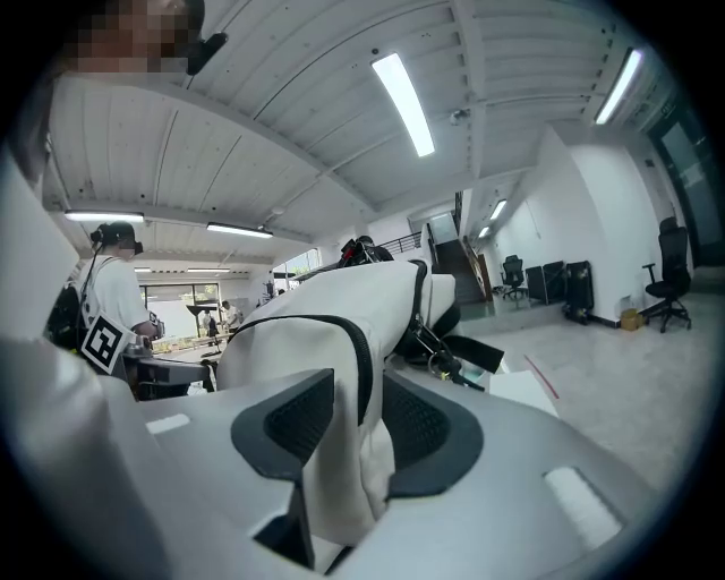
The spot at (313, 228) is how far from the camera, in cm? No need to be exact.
379
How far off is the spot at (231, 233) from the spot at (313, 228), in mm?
1818
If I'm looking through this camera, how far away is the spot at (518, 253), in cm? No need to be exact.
328
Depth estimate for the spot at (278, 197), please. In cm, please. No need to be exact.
244
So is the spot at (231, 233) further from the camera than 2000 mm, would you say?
yes
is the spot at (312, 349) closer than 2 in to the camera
no
